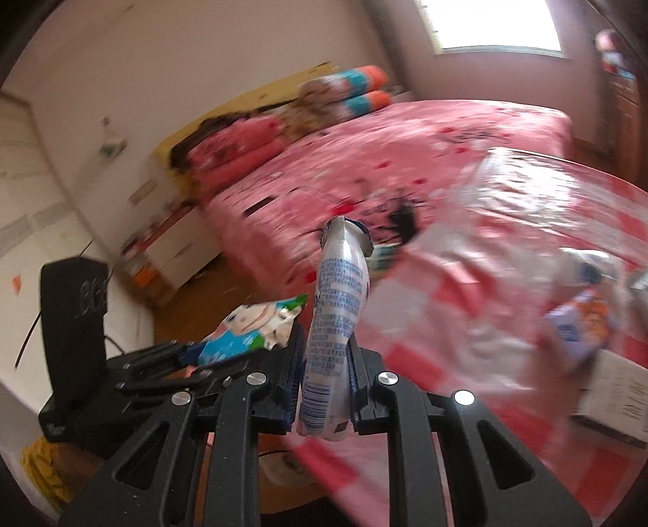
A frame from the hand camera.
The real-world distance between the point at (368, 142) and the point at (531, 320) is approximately 107.3cm.
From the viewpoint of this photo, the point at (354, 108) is 162.7cm away.
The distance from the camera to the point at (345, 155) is 100.5cm.
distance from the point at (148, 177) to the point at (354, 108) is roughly 170.7cm
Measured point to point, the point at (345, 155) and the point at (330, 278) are 103.5cm apart.
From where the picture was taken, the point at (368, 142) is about 104.0cm away.
